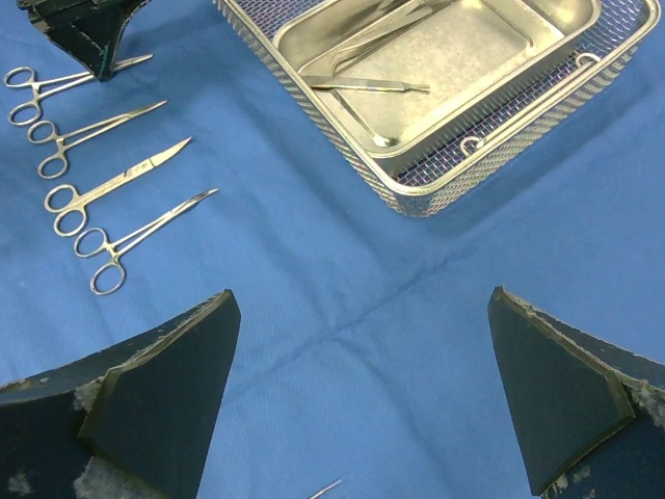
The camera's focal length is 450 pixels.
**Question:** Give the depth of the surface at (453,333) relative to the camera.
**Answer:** 317 mm

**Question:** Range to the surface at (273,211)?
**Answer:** 371 mm

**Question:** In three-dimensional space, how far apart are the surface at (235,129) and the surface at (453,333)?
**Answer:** 255 mm

